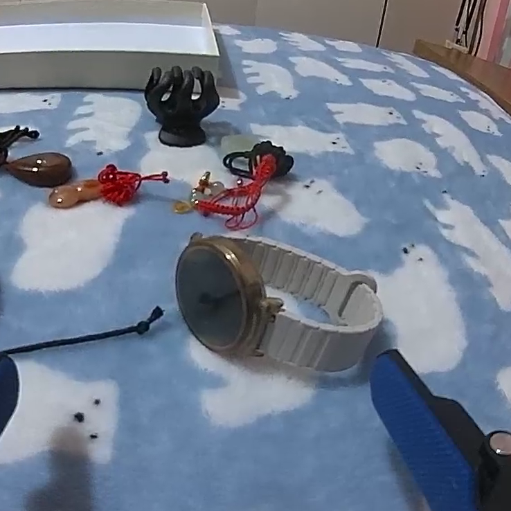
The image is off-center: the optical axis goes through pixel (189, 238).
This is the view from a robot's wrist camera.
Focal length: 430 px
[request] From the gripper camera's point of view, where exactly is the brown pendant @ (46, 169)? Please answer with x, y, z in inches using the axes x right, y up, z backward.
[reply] (-3.2, 1.3, -8.9)
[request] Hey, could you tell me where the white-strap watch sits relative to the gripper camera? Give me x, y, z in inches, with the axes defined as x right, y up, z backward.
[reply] (0.4, -0.6, -5.7)
